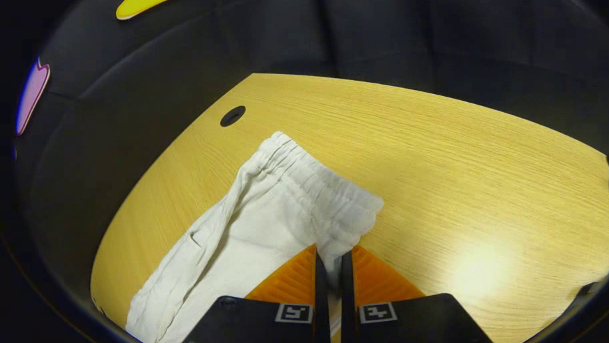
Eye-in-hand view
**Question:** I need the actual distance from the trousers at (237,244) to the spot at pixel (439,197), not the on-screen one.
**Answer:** 6.8 in

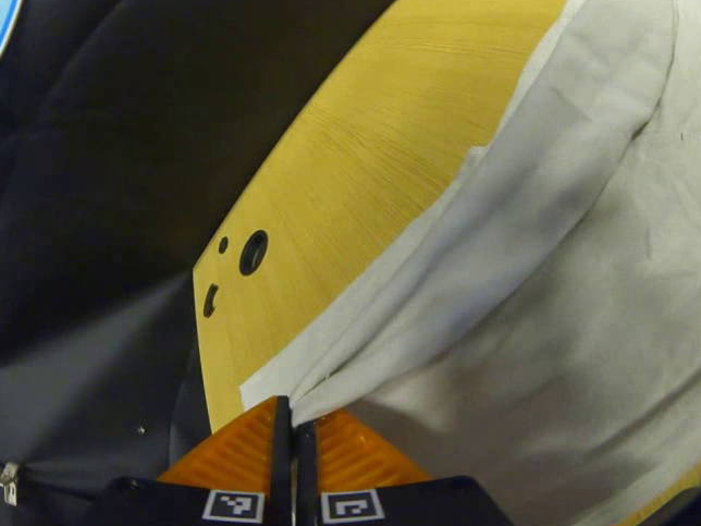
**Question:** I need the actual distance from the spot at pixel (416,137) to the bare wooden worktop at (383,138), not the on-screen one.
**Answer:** 1.5 in

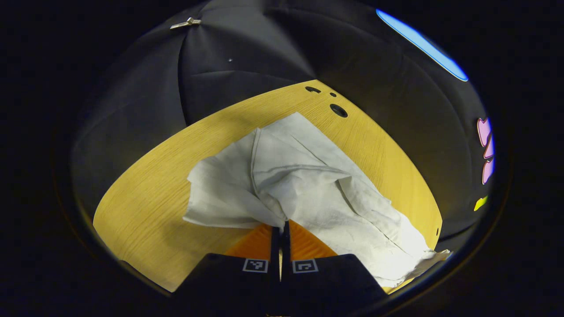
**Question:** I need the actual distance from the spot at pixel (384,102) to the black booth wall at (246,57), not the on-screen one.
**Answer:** 18.7 in

